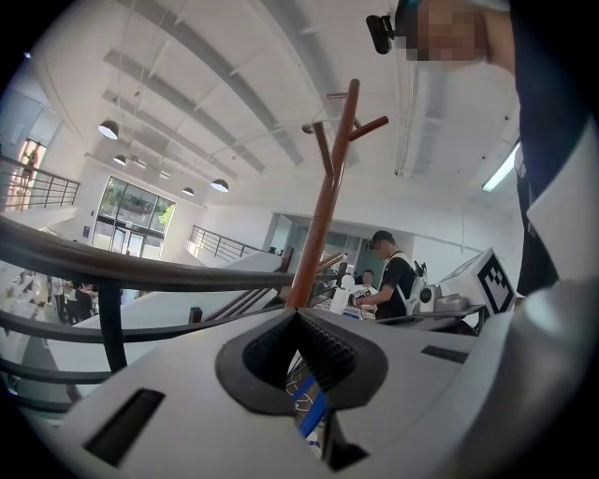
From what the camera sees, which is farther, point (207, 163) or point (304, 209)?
point (207, 163)

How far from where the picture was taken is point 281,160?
368.3cm

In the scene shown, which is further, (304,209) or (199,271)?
(304,209)

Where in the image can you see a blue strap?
(314, 412)

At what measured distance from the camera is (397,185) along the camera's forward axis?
2554 mm

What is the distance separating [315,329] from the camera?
76 mm

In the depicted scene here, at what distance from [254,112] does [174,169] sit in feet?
13.874

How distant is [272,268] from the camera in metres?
2.950

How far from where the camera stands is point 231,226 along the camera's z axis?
14.833ft

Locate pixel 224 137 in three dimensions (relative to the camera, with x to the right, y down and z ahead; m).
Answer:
(-1.933, -2.751, 3.019)

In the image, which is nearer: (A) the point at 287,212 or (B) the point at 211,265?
(A) the point at 287,212

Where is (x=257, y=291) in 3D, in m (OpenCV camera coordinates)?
(-0.810, 1.077, 2.787)

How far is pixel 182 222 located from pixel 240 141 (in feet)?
13.437

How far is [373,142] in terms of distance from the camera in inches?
87.99

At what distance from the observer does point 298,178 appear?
3.721 meters

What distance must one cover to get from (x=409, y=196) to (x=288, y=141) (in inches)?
118.76

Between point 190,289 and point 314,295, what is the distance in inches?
48.93

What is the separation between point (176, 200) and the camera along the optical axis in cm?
457.6
